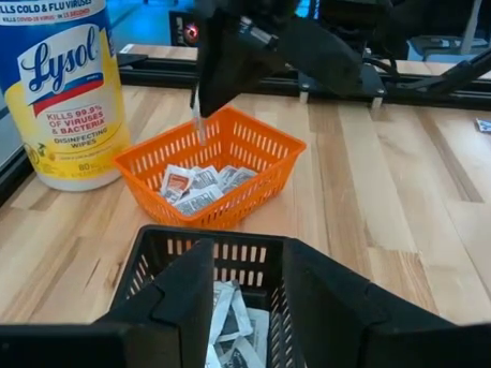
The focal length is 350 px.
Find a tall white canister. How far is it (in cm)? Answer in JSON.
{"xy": [58, 86], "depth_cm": 29.8}
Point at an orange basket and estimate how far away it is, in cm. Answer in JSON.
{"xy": [272, 145], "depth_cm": 36.6}
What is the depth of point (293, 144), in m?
0.345
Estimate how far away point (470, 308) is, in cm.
27.1
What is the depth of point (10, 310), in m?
0.270
